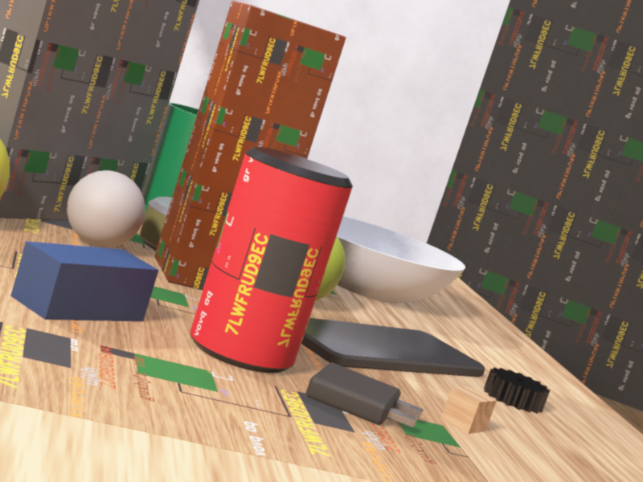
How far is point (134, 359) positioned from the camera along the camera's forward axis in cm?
58.6

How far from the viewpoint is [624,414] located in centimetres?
365.9

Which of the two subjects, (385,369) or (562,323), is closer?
(385,369)

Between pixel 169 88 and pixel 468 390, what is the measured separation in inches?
15.50

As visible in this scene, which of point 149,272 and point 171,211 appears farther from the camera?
point 171,211

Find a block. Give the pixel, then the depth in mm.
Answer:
(83, 283), 614 mm

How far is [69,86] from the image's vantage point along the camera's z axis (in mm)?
808

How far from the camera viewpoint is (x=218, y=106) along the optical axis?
757 millimetres

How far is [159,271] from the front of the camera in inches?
31.21

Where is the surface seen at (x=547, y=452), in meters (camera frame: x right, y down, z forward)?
(0.138, 0.129, 0.663)

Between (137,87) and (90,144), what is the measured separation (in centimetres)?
6.2

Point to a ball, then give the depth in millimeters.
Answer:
(106, 209), 778 millimeters

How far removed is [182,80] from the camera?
126.8 cm

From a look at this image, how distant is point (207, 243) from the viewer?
77.1 centimetres

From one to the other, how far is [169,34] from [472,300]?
414mm

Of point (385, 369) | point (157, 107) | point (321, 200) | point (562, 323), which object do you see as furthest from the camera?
point (562, 323)

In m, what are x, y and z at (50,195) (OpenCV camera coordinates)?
(-0.208, -0.035, 0.833)

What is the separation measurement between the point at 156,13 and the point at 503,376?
0.39m

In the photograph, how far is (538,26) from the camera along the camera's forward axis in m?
3.76
